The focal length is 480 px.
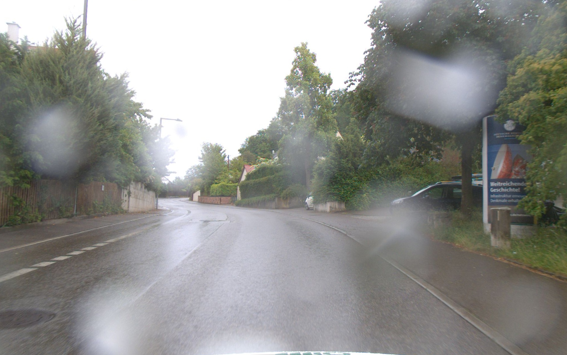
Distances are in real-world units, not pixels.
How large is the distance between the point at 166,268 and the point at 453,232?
7.04m

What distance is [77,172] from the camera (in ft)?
52.3

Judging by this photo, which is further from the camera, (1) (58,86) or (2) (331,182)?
(2) (331,182)

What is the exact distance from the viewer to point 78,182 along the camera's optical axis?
16.8m

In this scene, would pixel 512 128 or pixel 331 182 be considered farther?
pixel 331 182

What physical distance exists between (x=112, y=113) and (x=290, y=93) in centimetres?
3407

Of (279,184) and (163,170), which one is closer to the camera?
(163,170)

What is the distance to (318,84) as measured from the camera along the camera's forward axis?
47769 mm

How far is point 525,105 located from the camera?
8.14 metres

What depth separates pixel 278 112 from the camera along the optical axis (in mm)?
49798

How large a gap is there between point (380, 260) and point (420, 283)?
2.09m

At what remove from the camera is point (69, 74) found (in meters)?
14.1

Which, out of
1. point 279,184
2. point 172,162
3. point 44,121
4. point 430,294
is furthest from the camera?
point 279,184

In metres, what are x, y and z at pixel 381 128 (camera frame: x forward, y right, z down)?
(13.84, 2.86, -1.35)

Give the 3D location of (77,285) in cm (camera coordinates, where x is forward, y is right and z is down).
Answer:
(664, -285, 143)

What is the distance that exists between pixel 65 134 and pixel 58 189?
9.71 feet

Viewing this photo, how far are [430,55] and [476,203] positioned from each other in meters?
5.64

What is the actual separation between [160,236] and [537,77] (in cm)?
953

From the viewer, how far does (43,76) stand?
13804 mm

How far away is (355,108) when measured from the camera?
18.1 meters

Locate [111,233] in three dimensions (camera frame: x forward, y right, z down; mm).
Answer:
(13386, -4791, 1496)

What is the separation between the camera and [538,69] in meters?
7.59

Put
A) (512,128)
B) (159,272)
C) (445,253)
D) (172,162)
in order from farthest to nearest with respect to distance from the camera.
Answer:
(172,162) > (512,128) > (445,253) > (159,272)
